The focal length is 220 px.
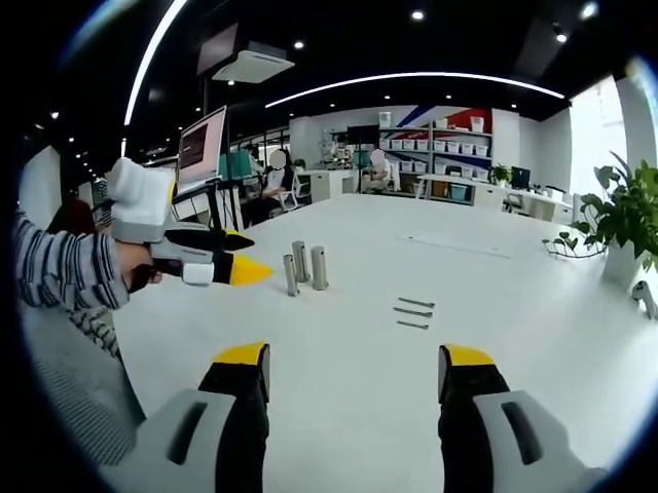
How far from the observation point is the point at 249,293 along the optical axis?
0.315 meters

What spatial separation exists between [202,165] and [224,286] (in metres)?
0.508

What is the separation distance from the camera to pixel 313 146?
557.6cm

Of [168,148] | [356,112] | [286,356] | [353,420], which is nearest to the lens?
[353,420]

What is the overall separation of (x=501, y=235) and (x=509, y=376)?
0.530 meters

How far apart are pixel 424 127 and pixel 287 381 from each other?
578.6 cm

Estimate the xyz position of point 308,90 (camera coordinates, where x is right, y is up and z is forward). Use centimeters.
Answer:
(-75.7, 365.5, 393.2)

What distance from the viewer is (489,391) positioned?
7.3 cm

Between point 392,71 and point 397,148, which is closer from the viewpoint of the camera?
point 392,71

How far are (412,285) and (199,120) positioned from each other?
0.878m

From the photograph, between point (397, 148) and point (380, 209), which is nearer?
point (380, 209)

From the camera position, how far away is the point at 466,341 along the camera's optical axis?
0.681ft

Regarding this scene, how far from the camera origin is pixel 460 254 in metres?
0.429

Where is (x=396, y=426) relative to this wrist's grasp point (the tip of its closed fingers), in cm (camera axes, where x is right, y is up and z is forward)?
(4.0, -8.1, 0.4)

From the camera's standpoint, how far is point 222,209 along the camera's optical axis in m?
1.853

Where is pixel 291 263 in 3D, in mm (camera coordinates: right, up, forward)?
(-73, -18, 308)

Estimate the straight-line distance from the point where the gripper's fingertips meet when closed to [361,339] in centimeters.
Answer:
11.2

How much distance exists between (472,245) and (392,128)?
18.338ft

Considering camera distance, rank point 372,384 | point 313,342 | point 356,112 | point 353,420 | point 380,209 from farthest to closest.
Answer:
1. point 356,112
2. point 380,209
3. point 313,342
4. point 372,384
5. point 353,420

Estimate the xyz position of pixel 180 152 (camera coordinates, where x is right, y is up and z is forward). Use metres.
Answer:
(-0.668, 0.408, 0.643)

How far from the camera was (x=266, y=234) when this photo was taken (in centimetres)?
57.5

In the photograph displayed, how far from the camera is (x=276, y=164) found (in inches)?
98.98

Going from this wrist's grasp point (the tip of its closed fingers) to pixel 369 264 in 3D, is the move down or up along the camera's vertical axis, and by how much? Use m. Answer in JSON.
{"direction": "up", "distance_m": 0.037}

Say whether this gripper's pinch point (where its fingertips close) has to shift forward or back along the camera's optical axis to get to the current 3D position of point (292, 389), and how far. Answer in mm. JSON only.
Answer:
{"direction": "forward", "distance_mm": 42}

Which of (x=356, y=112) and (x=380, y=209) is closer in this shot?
(x=380, y=209)

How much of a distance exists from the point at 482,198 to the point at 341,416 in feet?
9.819

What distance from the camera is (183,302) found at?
28.0 centimetres
